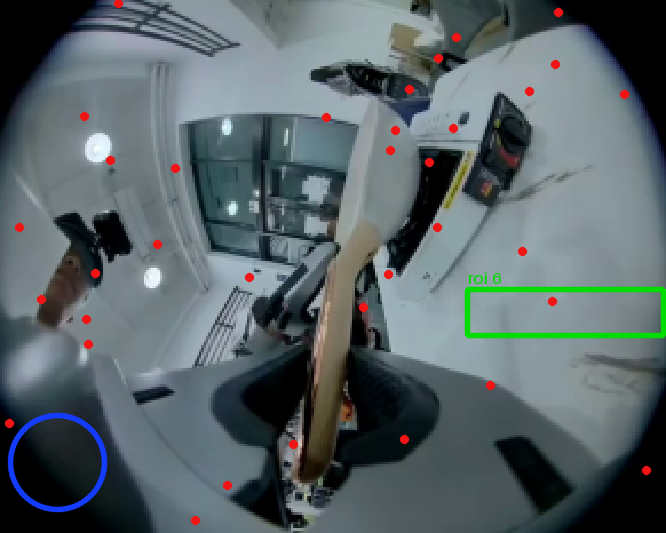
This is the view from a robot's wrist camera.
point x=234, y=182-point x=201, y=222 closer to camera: point x=234, y=182
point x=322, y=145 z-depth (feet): 7.8
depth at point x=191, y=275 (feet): 13.0
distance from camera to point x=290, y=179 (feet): 9.3
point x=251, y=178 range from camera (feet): 9.3
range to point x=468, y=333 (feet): 0.5
